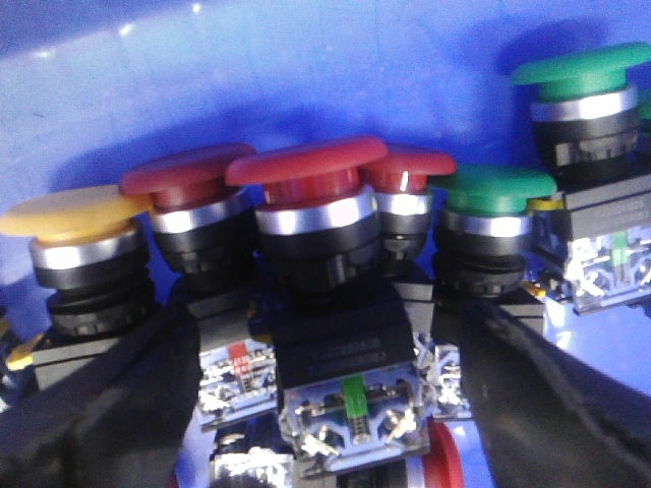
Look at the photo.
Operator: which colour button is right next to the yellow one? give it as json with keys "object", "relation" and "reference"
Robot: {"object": "red button", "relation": "next to", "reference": "yellow button"}
Operator: Compute the depth difference, the point at column 203, row 234 minus the point at column 472, row 307.
Robot: 2.6 cm more distance.
Operator: I need to know which of the red button located at column 304, row 198 and the point at column 595, row 259 is farther from the camera.
Robot: I think the point at column 595, row 259.
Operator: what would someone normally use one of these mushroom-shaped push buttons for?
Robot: it's pressed by hand to switch a machine or circuit on or off.
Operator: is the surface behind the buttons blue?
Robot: yes, it's blue
Operator: In this picture, how far from the camera is the point at column 77, row 36?
Robot: The point at column 77, row 36 sits about 14.9 cm away.
